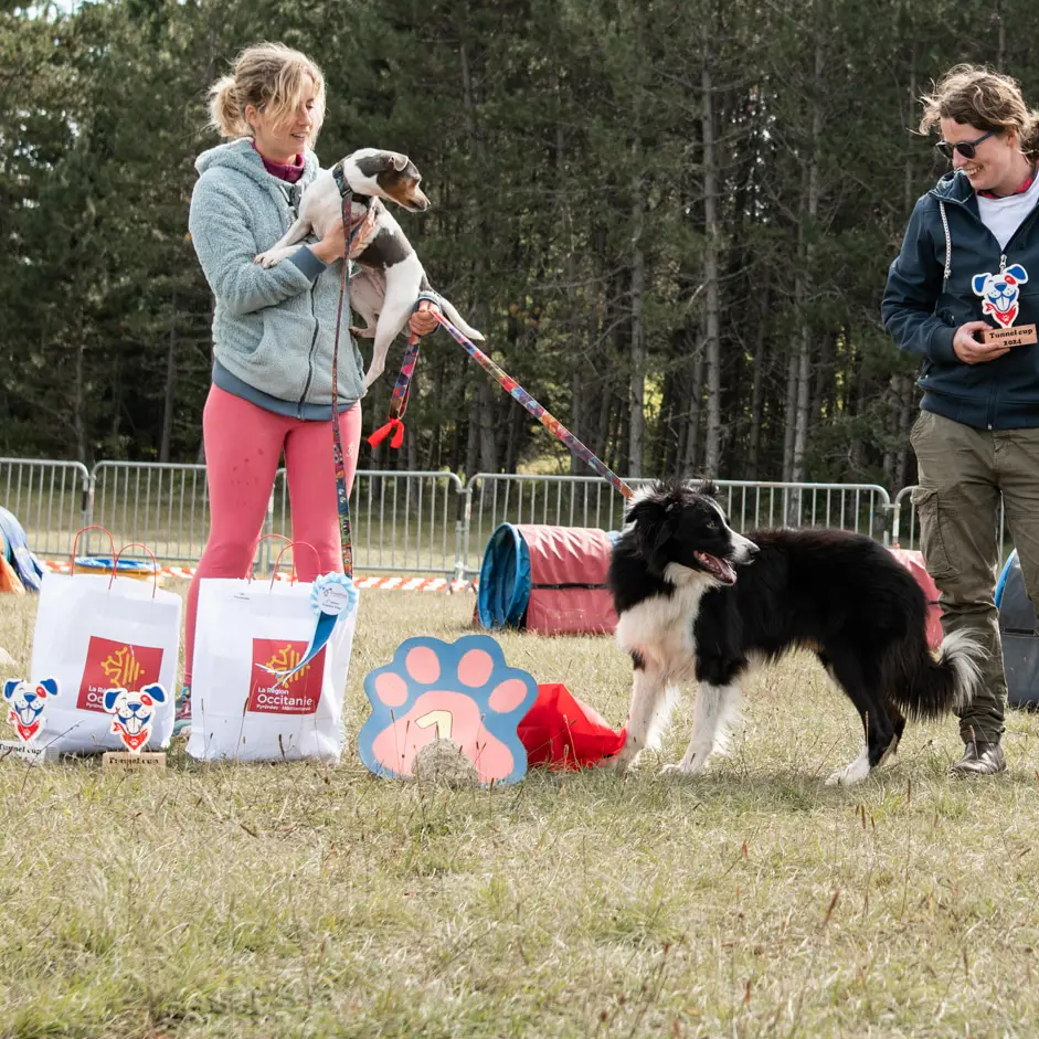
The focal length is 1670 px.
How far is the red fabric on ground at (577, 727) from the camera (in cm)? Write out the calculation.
Edges: (516, 731), (624, 732)
Actual size ≈ 30.3 cm
Apparent size = √((624 − 516)² + (732 − 731)²) = 108 px
Distance = focal length × actual size / apparent size = 1670 × 30.3 / 108 = 468.5 cm
